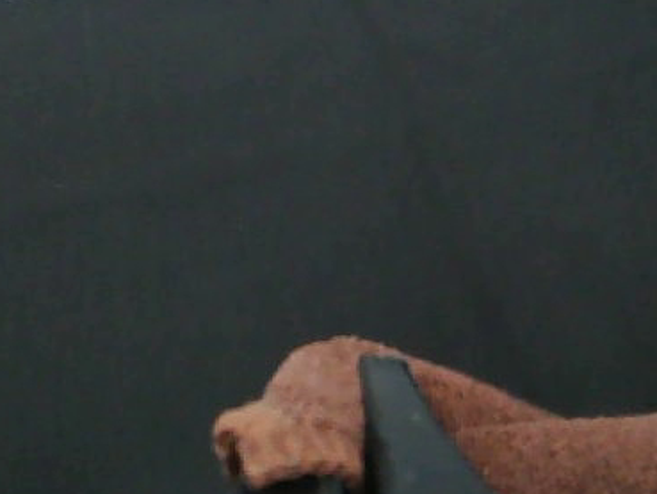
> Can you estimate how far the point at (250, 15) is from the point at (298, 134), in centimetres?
12.5 cm.
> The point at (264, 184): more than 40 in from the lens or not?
No.
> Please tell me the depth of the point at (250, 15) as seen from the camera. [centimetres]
59.9 cm.
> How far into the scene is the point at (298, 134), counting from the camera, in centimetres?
52.3 cm.
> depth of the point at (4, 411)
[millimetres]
454 mm.
